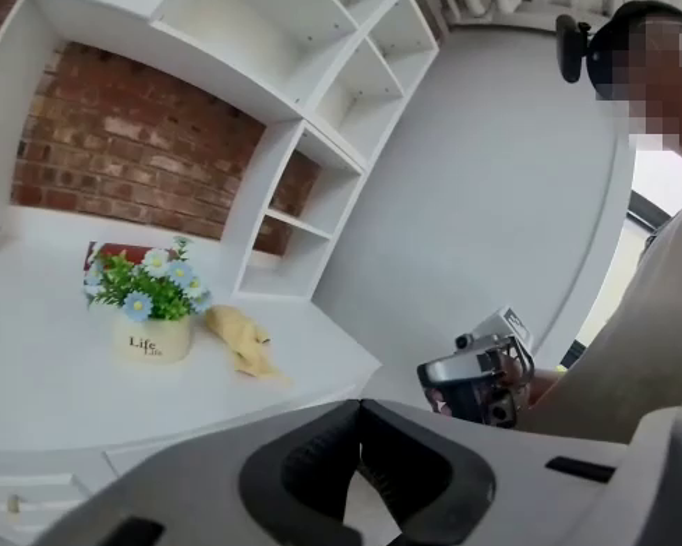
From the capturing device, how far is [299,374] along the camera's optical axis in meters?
0.399

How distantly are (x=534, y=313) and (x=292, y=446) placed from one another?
0.866 metres

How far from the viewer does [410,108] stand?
0.988 meters

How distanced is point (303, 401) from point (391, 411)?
33.4cm

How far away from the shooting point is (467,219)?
2.471 feet

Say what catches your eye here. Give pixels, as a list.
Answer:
- flower pot (158, 344)

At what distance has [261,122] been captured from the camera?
2.022 feet

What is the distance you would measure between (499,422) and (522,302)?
0.632 m

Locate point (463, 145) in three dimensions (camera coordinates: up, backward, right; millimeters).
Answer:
(588, -796, 536)

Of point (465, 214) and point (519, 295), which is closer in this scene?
point (519, 295)

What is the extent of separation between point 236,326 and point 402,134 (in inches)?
45.43

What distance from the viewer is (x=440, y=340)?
748 millimetres

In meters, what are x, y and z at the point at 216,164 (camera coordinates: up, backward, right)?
(0.380, -0.645, -0.427)

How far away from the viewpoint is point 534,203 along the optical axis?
1.976 ft

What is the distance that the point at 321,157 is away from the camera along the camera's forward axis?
2.303 ft

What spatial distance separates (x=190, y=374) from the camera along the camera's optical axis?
0.276m

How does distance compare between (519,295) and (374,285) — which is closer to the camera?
(519,295)

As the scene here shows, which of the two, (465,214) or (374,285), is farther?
(374,285)
